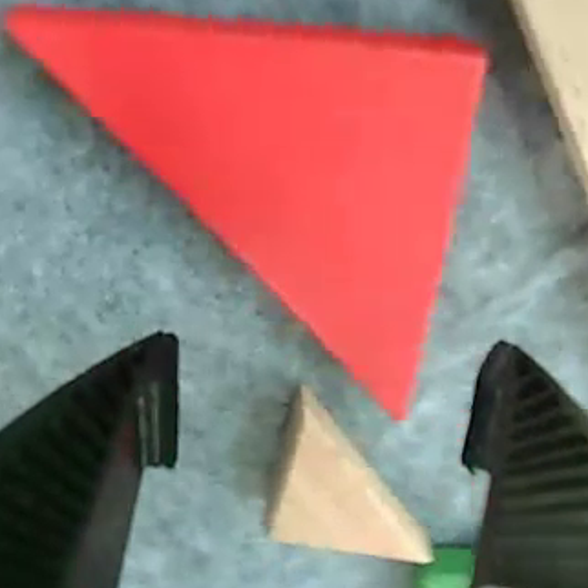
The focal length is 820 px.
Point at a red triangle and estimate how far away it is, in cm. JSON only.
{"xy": [300, 157], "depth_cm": 11.9}
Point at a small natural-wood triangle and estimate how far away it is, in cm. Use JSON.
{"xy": [340, 499], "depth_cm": 15.6}
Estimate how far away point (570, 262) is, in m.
0.140
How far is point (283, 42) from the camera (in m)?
0.112
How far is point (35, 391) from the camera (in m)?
0.157
